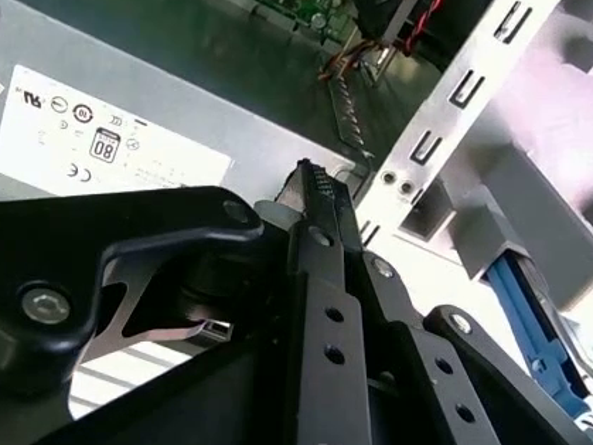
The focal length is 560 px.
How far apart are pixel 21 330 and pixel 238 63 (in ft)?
0.59

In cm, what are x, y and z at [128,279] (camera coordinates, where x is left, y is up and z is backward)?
(2.8, -1.0, -9.3)

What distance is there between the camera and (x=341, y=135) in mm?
215

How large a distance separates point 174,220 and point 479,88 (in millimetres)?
113

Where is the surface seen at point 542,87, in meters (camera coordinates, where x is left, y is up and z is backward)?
(-0.148, 0.081, -0.344)

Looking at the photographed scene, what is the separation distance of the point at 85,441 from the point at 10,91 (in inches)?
6.23

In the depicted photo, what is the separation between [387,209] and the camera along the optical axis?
0.20 m

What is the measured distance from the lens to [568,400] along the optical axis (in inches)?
10.58

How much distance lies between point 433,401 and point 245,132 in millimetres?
131

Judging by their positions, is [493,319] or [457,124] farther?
[493,319]

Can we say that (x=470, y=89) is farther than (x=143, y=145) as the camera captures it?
No

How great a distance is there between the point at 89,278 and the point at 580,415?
0.841ft

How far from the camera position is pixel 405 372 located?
9.2cm

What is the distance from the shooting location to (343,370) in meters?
0.08

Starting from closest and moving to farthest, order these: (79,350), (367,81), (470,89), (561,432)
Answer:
(79,350)
(561,432)
(470,89)
(367,81)

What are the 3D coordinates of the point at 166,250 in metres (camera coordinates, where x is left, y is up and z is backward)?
(0.023, -0.005, -0.097)

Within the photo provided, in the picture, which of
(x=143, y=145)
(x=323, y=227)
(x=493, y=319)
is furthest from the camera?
(x=493, y=319)

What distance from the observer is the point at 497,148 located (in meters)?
0.36

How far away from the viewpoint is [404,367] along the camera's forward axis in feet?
0.31

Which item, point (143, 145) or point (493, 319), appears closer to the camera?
point (143, 145)

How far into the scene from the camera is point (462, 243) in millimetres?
394

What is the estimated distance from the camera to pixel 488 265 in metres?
0.36

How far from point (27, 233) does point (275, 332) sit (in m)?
0.04
